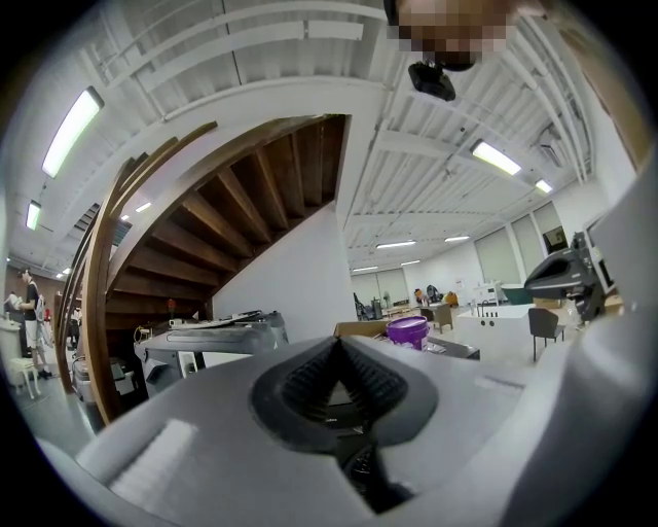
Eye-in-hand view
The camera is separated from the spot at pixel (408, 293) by 5374 mm.
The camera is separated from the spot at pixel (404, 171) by 1754 mm.
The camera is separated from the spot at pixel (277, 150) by 946 mm.
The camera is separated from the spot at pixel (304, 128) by 930 mm.
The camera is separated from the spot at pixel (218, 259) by 1312 mm.
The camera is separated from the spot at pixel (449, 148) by 1244 mm.
